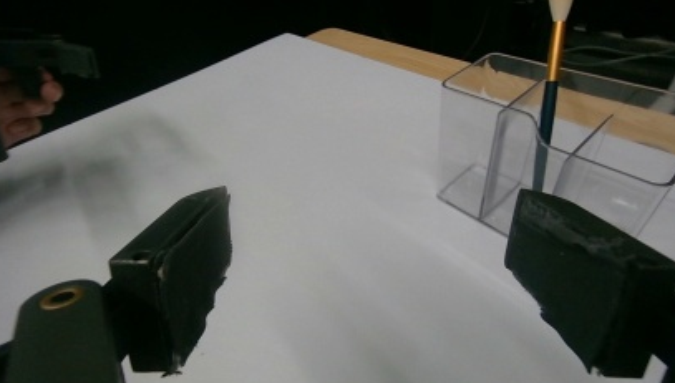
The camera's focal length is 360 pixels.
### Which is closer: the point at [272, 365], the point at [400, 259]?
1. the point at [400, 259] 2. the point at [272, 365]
2

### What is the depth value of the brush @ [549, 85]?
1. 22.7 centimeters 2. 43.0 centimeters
1

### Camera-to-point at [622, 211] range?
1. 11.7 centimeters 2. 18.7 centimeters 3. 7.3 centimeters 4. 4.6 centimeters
2

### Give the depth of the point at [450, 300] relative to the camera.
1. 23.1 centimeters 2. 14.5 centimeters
1

